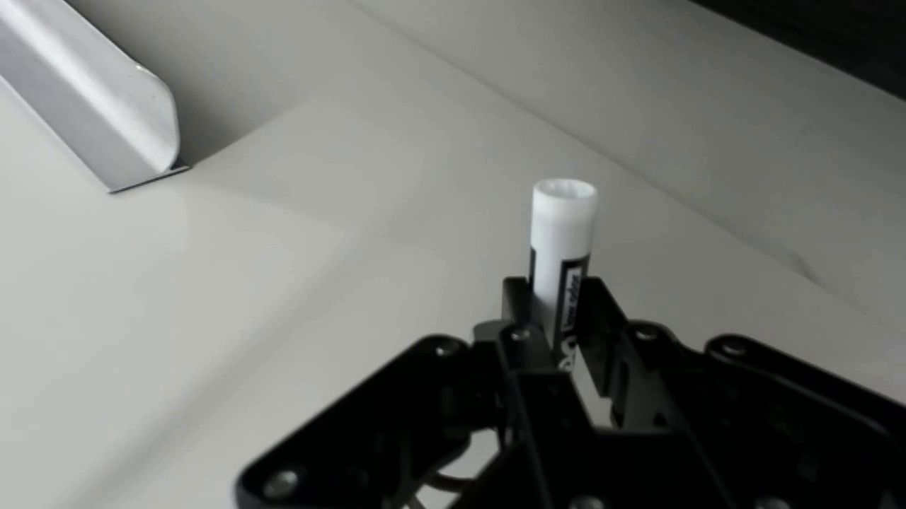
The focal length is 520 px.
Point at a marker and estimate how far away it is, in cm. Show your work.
Location: (564, 199)
Opposite edges: (530, 272), (584, 276)
Apparent size = √((584 - 530)² + (276 - 272)²) = 54 px
Real size ≈ 1.6 cm
Distance = focal length × real size / apparent size = 520 × 1.6 / 54 = 15.4 cm
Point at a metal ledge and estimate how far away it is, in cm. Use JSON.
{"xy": [99, 97], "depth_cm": 28.3}
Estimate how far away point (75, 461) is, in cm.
16.9
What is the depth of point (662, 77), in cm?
37.8
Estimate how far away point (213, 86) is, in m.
0.335
